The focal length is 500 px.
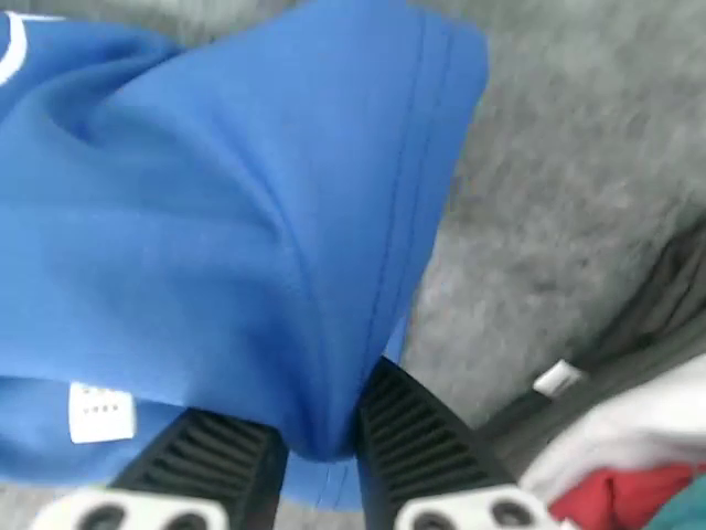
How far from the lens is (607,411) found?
0.155 metres

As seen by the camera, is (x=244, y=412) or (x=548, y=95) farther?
(x=548, y=95)

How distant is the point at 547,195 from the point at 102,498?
0.139 m

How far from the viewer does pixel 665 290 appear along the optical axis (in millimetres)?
156

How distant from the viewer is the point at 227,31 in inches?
5.46

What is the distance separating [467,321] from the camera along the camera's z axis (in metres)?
0.176

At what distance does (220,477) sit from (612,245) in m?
0.139

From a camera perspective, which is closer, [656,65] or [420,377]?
[656,65]

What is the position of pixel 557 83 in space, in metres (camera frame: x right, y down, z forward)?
(0.056, -0.052, 0.143)

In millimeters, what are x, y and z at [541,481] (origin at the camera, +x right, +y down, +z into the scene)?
(59, 73, 168)

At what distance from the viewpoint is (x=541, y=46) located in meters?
0.140

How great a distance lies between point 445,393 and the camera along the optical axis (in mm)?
190

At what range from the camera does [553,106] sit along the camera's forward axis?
14.6 centimetres

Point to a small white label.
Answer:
(100,411)

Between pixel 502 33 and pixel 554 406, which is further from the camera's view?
pixel 554 406

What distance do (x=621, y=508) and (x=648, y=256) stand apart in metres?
0.079

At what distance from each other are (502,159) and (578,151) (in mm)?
23

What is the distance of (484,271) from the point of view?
0.551ft
